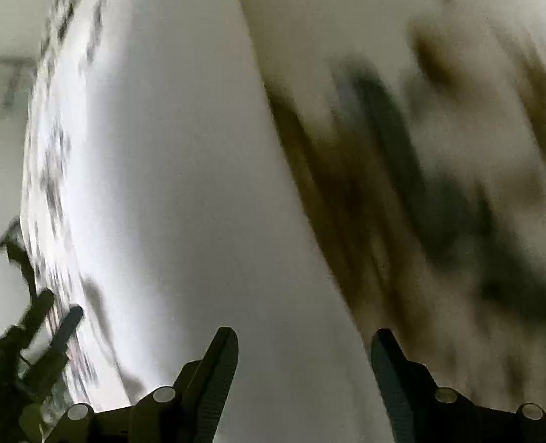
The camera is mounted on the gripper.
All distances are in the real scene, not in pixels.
Q1. What's the spatial distance between the spot at column 186, row 425 and the spot at column 541, row 254? Answer in a sentence.
A1. From the spot at column 186, row 425 to the spot at column 541, row 254 it is 0.122 metres.

Q2. For this image, determine the depth of the spot at column 391, row 402. Answer in a sentence.
A2. The spot at column 391, row 402 sits 0.073 metres from the camera.

Q3. Find the depth of the spot at column 515, row 343. Answer in a sentence.
A3. The range from the camera to the spot at column 515, row 343 is 0.080 metres.

Q4. In this image, which is closer: the spot at column 145, row 414 or the spot at column 481, row 346? Answer in a sentence.
A4. In the depth comparison of the spot at column 145, row 414 and the spot at column 481, row 346, the closer one is the spot at column 145, row 414.

Q5. Roughly how far is the spot at column 515, row 343 from the spot at column 391, row 402 in the actual scene? Answer in a sentence.
A5. The distance from the spot at column 515, row 343 to the spot at column 391, row 402 is 0.056 metres.

